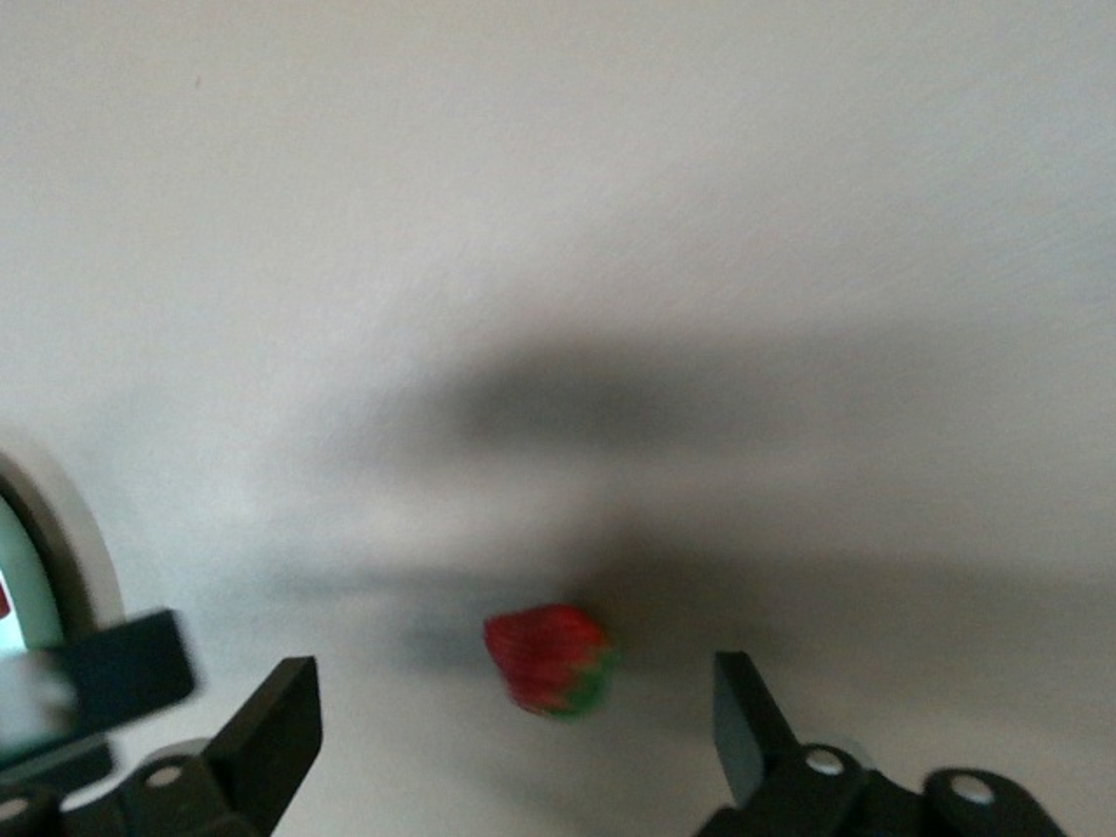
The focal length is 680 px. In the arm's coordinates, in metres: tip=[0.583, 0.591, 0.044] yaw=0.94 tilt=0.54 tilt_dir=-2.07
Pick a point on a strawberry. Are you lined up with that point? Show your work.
Strawberry: at (551, 658)
Spot straight below the gripper: (604, 594)
Error right in the picture: about -0.010 m
Error up in the picture: about -0.016 m
Picture right, in the arm's axes = (cos(yaw), sin(yaw)) = (cos(0.94), sin(0.94)) = (0.590, 0.808)
Picture up, in the arm's axes = (-sin(yaw), cos(yaw)) = (-0.808, 0.590)
Move = error right * picture right + error up * picture up = -0.010 * (0.590, 0.808) + (-0.016) * (-0.808, 0.590) = (0.007, -0.018) m
New position = tip + move = (0.583, 0.591) + (0.007, -0.018) = (0.590, 0.573) m
Distance to move = sqrt(0.007^2 + (-0.018)^2) = 0.019 m
Lined up (within 0.02 m)? 0.019 < 0.02, so yes
